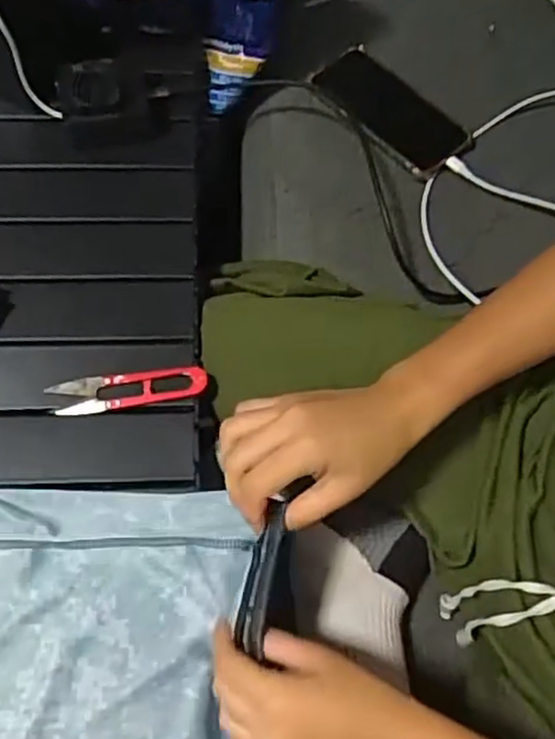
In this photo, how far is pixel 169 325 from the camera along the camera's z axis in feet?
1.841

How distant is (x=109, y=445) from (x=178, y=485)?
0.064 m

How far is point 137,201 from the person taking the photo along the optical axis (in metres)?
0.607

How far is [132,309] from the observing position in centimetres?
56.4

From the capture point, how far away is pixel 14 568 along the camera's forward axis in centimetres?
46.5

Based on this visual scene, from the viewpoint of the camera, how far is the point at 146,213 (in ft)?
1.975

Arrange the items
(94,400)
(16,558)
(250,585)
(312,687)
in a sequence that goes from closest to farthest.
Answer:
(312,687), (250,585), (16,558), (94,400)

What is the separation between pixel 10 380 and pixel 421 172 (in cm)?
43.0

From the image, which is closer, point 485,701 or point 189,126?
point 485,701

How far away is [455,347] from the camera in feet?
1.422

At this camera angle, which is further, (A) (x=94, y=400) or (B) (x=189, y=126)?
(B) (x=189, y=126)

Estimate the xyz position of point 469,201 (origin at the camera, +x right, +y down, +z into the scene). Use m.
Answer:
(0.185, -0.163, 0.678)

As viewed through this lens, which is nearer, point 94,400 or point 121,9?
point 94,400

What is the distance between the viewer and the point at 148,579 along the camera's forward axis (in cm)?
47.5

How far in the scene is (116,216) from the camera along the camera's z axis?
59.5 cm

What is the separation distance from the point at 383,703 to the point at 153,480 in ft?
0.725

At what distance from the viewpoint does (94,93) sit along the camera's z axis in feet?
2.041

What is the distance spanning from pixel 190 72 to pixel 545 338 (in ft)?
1.442

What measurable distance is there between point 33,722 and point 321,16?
0.742m

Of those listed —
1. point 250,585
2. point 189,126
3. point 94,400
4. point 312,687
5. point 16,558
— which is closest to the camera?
point 312,687

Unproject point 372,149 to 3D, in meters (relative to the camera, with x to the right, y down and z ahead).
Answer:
(0.095, -0.221, 0.701)

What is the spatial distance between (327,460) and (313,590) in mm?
221

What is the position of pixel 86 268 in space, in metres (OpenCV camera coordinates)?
(-0.161, -0.086, 0.576)
